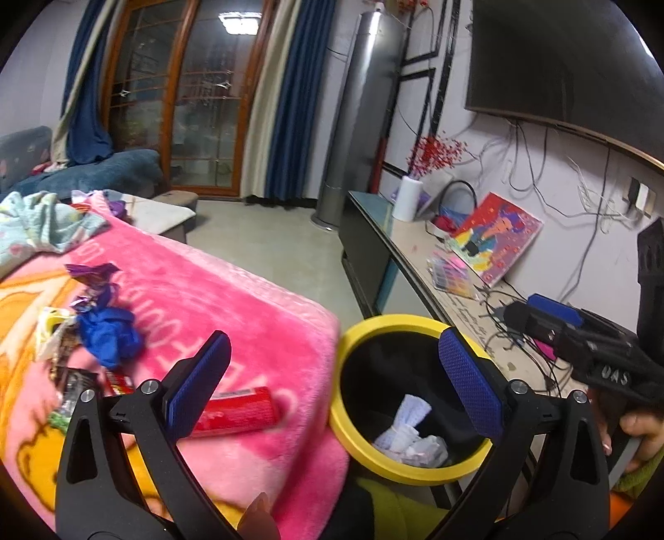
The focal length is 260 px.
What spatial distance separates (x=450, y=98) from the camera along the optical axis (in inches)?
42.49

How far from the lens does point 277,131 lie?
5.777 ft

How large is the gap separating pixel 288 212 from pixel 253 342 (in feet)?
6.58

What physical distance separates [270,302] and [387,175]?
1.76m

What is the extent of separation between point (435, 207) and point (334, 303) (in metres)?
0.69

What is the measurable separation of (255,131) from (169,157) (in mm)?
975

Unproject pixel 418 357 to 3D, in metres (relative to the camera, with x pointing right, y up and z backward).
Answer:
(0.152, -0.163, -0.410)

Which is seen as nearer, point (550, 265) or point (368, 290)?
point (550, 265)

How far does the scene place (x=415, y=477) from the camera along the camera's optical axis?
0.18 meters

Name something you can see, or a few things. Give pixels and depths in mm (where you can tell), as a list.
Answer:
- crumpled blue bag (110, 337)
- red can (241, 411): 153 mm
- yellow-rimmed black bin (374, 328): 372 mm
- pink blanket (249, 308): 287 mm

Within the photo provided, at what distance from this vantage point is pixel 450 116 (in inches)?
43.34

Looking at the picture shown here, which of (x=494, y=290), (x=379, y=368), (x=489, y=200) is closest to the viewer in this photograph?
(x=379, y=368)

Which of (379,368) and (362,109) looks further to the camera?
(362,109)

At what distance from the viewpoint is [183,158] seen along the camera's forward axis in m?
2.04

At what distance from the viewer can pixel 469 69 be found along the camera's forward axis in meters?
0.77

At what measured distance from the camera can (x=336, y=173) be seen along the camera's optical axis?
1.80 metres

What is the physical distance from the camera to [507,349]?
1.567 ft

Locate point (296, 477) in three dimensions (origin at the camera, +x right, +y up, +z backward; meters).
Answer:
(-0.031, -0.186, -0.165)
